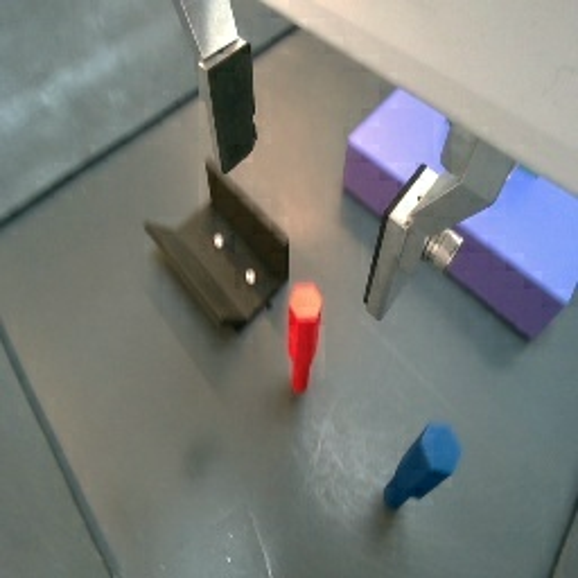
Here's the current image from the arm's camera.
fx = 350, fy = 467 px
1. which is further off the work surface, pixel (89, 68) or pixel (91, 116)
pixel (89, 68)
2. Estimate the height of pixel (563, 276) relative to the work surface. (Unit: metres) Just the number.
0.056
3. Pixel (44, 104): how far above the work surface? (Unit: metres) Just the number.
0.051
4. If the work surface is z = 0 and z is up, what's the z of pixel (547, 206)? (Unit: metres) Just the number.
0.055
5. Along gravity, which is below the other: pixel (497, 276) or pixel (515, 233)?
pixel (497, 276)
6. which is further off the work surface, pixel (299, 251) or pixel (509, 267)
pixel (509, 267)
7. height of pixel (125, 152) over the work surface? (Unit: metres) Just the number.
0.000
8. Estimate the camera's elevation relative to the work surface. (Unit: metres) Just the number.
0.300
